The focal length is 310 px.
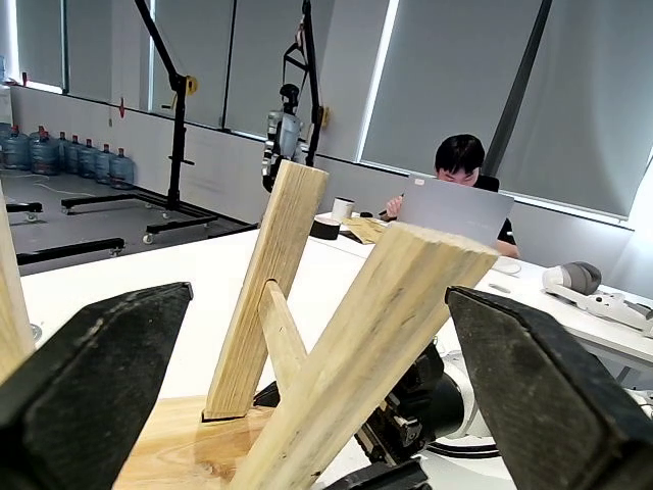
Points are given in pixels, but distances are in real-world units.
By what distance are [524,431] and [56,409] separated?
0.281 feet

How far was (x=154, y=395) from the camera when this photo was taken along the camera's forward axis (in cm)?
8.0

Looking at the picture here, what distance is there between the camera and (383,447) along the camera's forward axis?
213 millimetres

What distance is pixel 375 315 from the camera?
105 millimetres

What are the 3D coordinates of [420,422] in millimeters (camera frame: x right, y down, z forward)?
(65, 108, 215)

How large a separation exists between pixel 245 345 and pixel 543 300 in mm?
859

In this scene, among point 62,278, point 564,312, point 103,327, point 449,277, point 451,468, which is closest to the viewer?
point 103,327

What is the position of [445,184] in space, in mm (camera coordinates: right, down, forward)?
(372, -260, 975)

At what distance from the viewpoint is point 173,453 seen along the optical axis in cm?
22.1

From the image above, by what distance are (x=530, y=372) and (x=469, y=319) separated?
24 millimetres

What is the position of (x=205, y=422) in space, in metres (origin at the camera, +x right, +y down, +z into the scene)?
(-0.097, 0.124, 0.248)

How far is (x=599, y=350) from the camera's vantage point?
690mm

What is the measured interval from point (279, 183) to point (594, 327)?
86.4 centimetres

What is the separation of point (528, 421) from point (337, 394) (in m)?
0.074

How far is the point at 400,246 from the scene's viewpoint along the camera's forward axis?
9.7cm

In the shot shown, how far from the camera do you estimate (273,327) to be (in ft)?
0.641

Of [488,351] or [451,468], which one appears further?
[451,468]

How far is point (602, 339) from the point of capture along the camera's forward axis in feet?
2.240

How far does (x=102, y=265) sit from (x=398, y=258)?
552 mm

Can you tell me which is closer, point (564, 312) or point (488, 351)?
point (488, 351)

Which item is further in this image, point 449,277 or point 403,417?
point 403,417

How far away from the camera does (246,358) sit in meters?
0.240

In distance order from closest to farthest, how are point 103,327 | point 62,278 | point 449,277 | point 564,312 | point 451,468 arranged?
point 103,327, point 449,277, point 451,468, point 62,278, point 564,312
